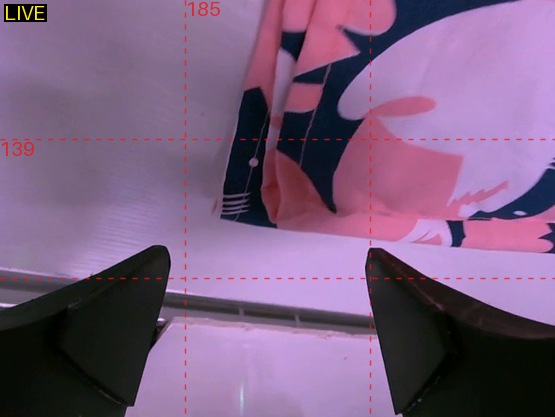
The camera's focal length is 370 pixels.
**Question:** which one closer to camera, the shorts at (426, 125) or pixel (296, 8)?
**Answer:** Should be pixel (296, 8).

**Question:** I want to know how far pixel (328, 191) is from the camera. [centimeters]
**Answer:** The depth is 16.6 cm.

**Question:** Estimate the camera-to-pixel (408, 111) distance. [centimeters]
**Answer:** That's 14.6 cm.

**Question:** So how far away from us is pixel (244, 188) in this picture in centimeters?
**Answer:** Looks like 16.5 cm.

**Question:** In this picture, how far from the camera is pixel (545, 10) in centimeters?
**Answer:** Approximately 12.3 cm.

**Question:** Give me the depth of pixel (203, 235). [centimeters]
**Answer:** Estimated at 19.4 cm.

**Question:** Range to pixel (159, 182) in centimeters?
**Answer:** Roughly 16.1 cm.

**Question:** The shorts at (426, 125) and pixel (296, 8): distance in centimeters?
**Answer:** Around 7.4 cm.

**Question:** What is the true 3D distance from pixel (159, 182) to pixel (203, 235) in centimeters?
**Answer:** About 4.4 cm, straight-line.

